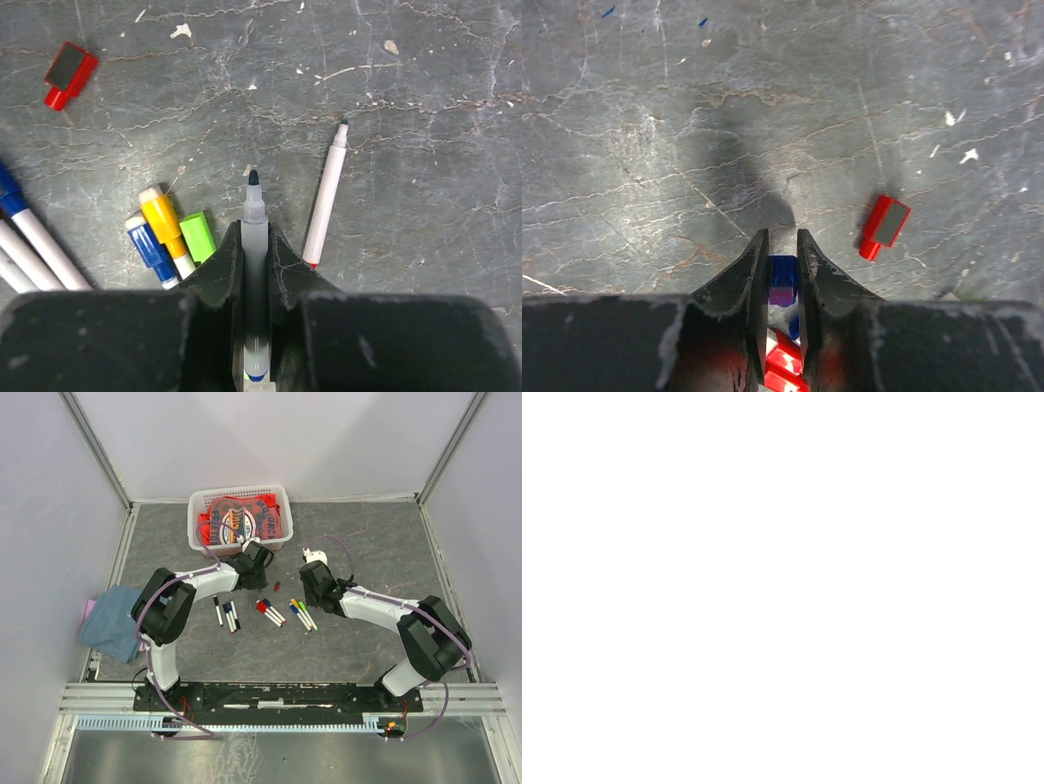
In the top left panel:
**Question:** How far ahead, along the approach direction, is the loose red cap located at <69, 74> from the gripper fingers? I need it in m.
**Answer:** 0.065 m

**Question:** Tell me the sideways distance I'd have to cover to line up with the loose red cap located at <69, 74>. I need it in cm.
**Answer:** left: 9.3 cm

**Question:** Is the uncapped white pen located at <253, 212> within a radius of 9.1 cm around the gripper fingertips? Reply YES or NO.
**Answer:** YES

